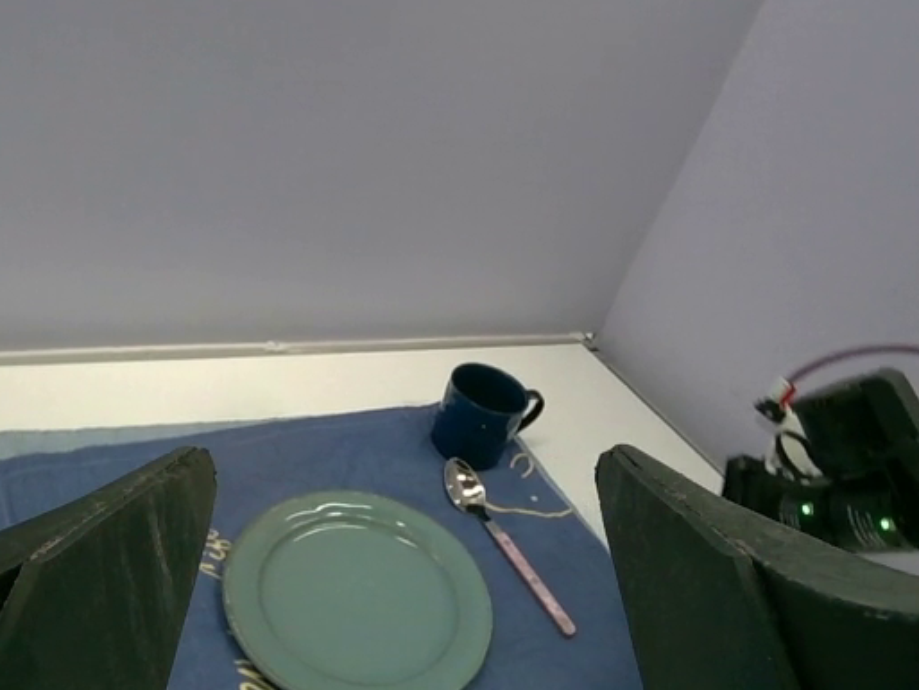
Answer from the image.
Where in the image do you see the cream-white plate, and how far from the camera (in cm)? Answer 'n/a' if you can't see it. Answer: n/a
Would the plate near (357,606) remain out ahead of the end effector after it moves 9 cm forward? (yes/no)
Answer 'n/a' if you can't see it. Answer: yes
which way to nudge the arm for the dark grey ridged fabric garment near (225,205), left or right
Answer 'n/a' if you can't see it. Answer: n/a
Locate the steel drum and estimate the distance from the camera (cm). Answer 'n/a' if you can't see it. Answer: n/a
